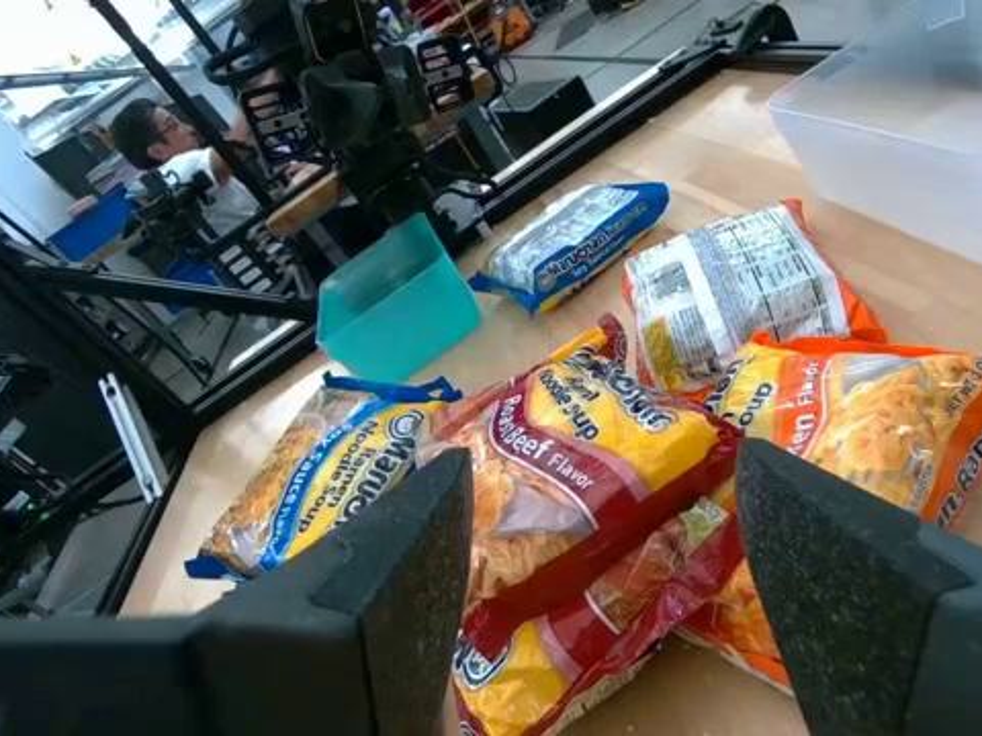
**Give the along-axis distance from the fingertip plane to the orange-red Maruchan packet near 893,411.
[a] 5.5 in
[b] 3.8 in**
[b]

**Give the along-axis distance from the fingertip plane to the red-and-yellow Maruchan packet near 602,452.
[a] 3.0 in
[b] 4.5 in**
[b]

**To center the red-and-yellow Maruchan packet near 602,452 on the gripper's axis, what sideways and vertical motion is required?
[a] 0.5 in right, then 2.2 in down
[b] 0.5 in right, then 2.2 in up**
[a]

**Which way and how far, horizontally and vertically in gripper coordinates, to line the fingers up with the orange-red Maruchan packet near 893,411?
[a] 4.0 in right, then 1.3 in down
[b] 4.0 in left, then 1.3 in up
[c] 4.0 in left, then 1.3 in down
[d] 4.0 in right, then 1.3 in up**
[a]

